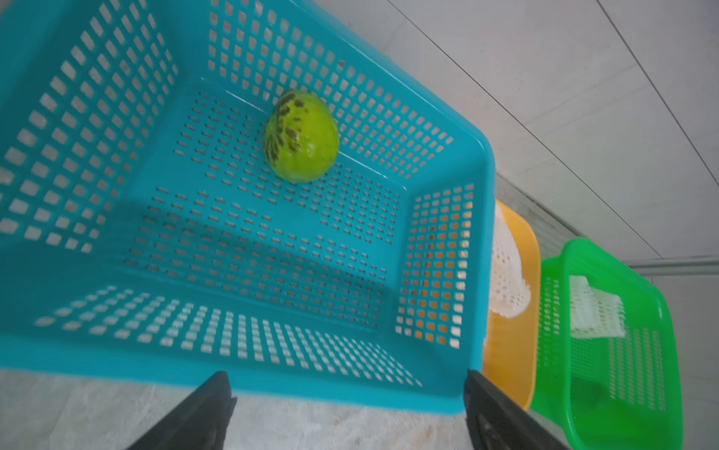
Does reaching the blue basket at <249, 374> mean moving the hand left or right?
left
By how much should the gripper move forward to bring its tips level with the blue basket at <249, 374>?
31 mm
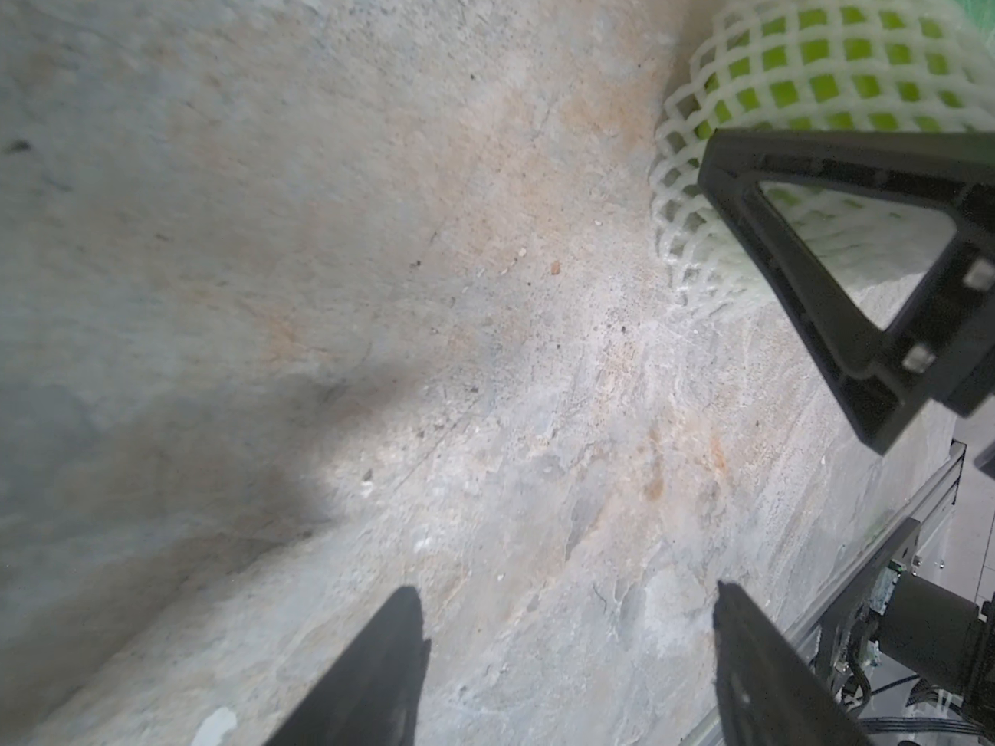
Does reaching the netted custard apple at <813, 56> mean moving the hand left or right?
right
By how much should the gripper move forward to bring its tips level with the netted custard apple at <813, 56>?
86 mm
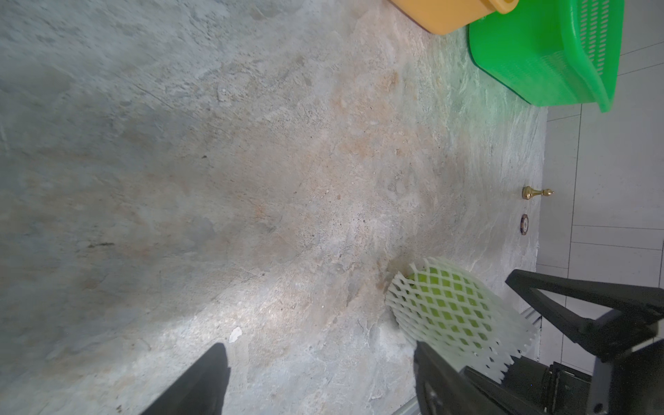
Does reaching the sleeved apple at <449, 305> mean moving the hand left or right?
right
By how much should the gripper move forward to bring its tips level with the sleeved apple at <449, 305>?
85 mm
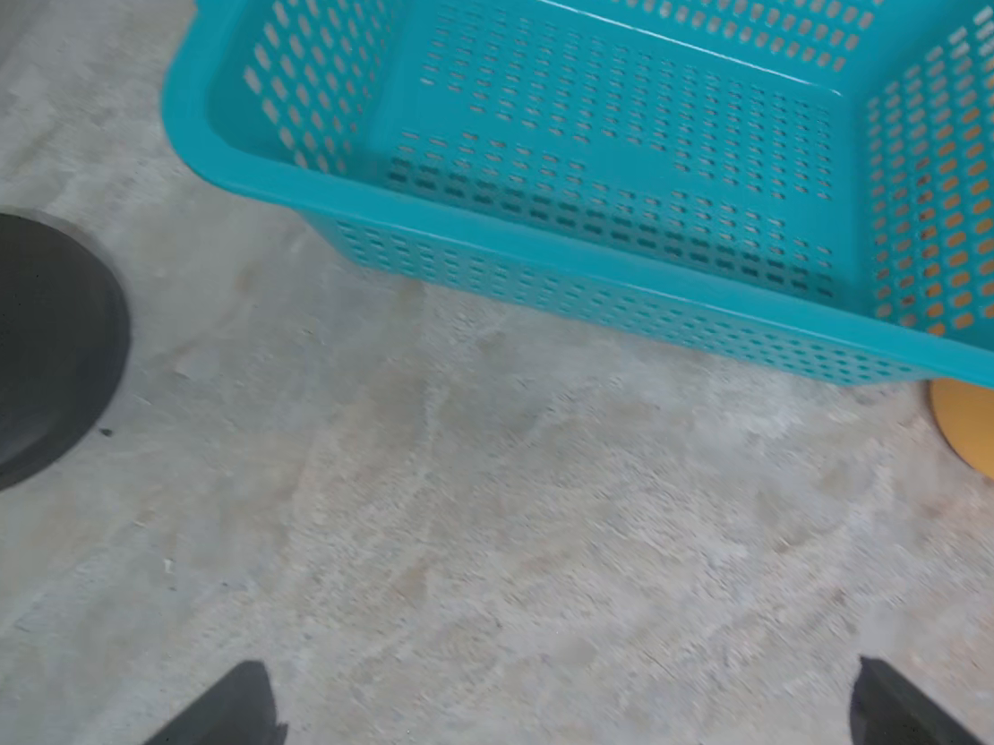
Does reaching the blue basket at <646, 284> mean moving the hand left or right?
right
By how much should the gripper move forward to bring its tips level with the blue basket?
119 mm
